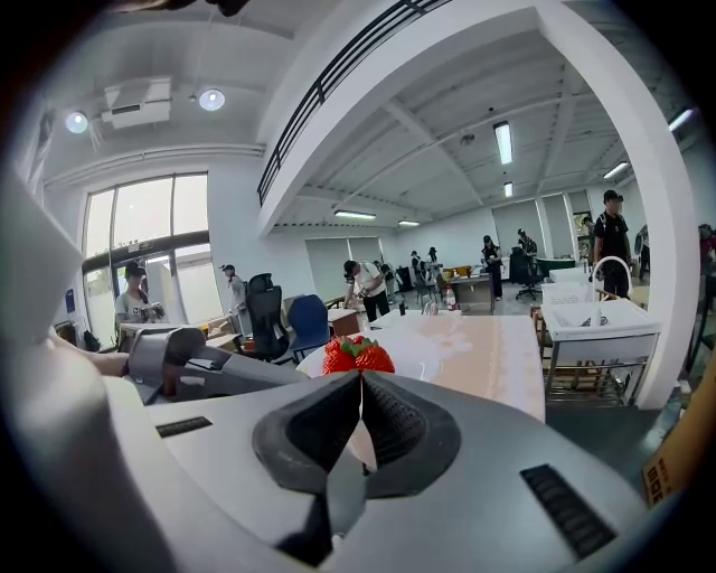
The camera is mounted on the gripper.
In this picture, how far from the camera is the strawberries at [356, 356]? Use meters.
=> Approximately 0.16m
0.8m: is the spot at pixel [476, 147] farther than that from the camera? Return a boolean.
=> True
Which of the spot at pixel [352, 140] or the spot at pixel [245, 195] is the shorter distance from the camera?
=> The spot at pixel [352, 140]
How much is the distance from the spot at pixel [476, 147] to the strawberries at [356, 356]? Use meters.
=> Approximately 3.49m
